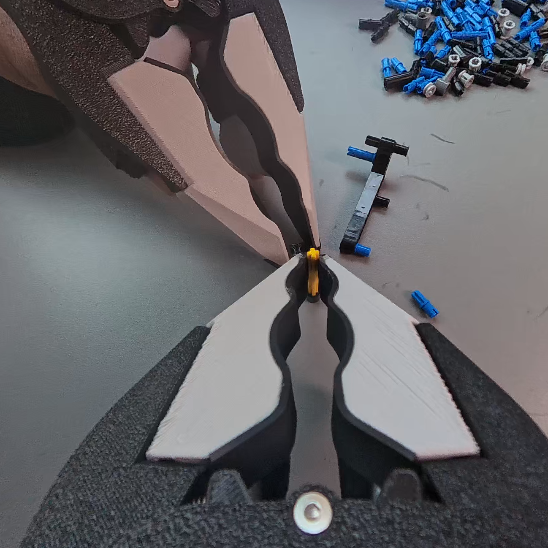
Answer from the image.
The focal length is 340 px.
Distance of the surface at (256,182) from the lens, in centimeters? The depth is 20.7 centimeters.
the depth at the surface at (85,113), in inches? 4.8 inches or so.
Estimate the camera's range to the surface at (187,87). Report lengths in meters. Roughly 0.135 meters.
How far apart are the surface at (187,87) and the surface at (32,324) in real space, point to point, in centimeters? My estimate is 14.6 centimeters.
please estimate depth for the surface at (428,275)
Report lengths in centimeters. I'd estimate 16.9 centimeters.
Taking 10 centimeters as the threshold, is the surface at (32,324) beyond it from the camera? Yes.
